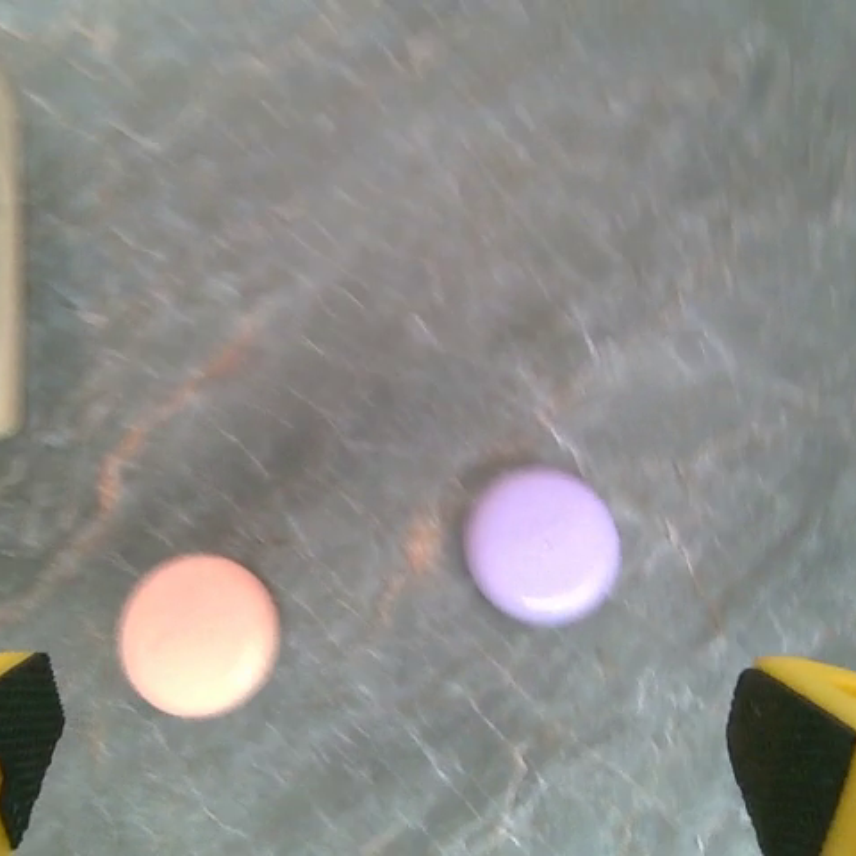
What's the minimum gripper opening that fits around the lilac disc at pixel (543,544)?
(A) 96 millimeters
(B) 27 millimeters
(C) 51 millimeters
C
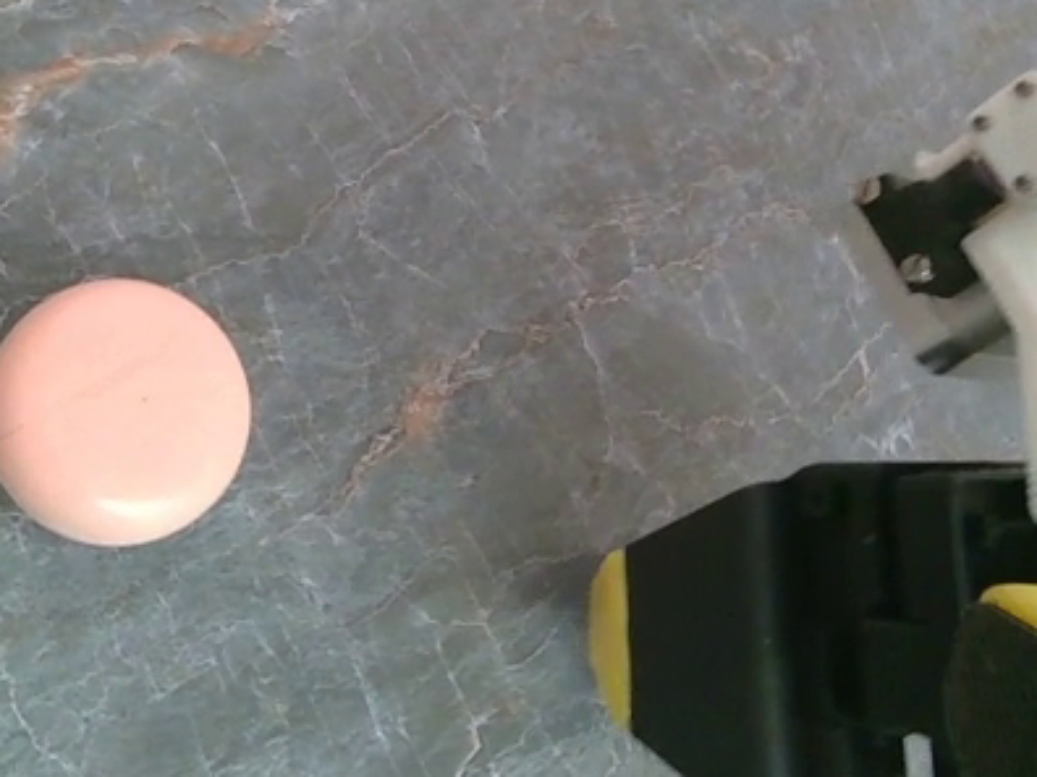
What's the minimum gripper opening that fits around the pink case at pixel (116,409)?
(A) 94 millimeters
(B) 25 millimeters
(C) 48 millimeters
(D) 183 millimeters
C
